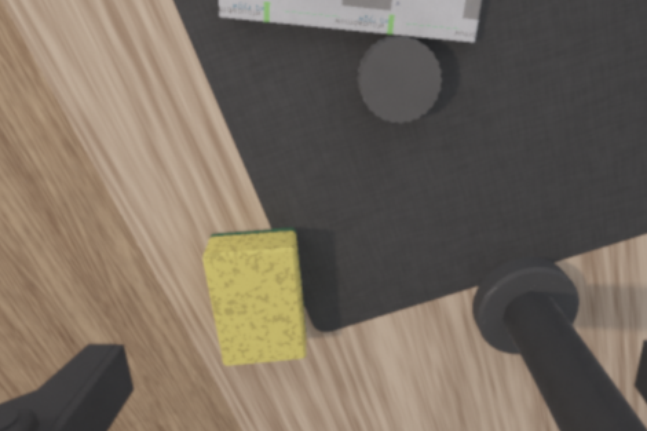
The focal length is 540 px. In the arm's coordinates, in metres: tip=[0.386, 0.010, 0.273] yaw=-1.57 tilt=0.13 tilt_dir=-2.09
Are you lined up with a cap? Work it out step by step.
Cap: pixel (399, 79)
Spot straight below the gripper: (326, 71)
Error right in the image: about 0.049 m
Error up in the image: about -0.004 m
Image right, in the arm's axes = (cos(yaw), sin(yaw)) = (cos(-1.57), sin(-1.57)) = (0.001, -1.000)
Image up, in the arm's axes = (-sin(yaw), cos(yaw)) = (1.000, 0.001)
Move = error right * image right + error up * image up = 0.049 * (0.001, -1.000) + (-0.004) * (1.000, 0.001) = (-0.004, -0.049) m
New position = tip + move = (0.386, 0.010) + (-0.004, -0.049) = (0.382, -0.039) m
Distance to move = sqrt((-0.004)^2 + (-0.049)^2) = 0.049 m
Lined up (within 0.02 m)? 0.049 >= 0.02, so no
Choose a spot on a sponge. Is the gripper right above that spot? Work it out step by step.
Sponge: pixel (256, 295)
Spot straight below the gripper: (326, 71)
Error right in the image: about -0.062 m
Error up in the image: about -0.155 m
Image right, in the arm's axes = (cos(yaw), sin(yaw)) = (cos(-1.57), sin(-1.57)) = (0.001, -1.000)
Image up, in the arm's axes = (-sin(yaw), cos(yaw)) = (1.000, 0.001)
Move = error right * image right + error up * image up = -0.062 * (0.001, -1.000) + (-0.155) * (1.000, 0.001) = (-0.155, 0.062) m
New position = tip + move = (0.386, 0.010) + (-0.155, 0.062) = (0.231, 0.072) m
Distance to move = sqrt((-0.155)^2 + 0.062^2) = 0.167 m
Lined up (within 0.02 m)? 0.167 >= 0.02, so no
